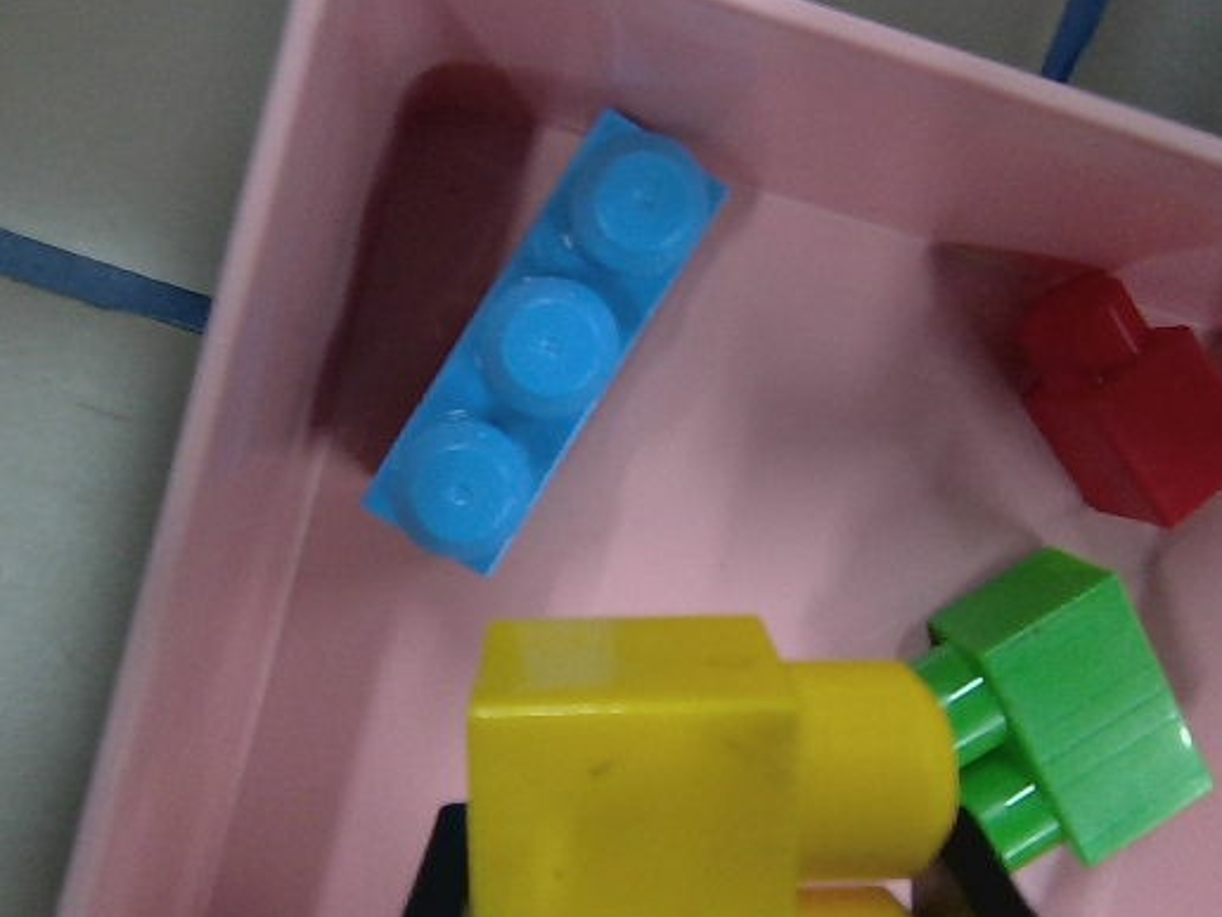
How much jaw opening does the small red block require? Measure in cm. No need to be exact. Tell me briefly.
Probably around 4cm.
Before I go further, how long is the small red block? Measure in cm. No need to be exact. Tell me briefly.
About 6cm, I think.
